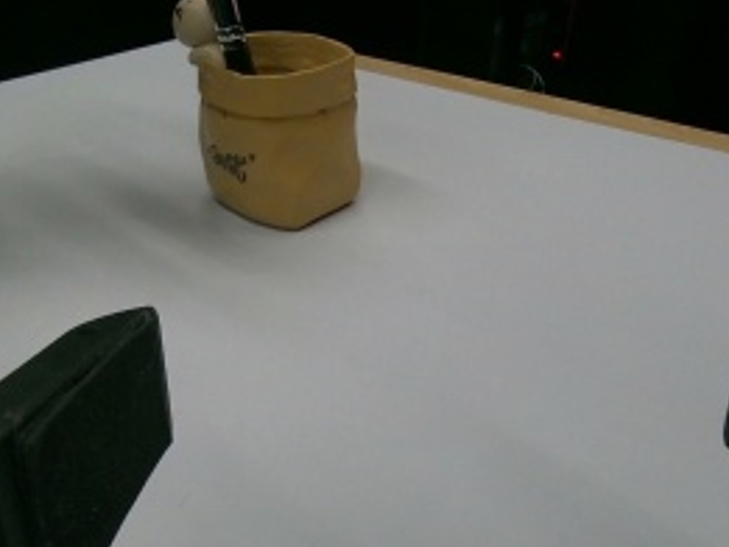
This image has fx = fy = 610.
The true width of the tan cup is 76mm.
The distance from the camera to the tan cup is 268mm.
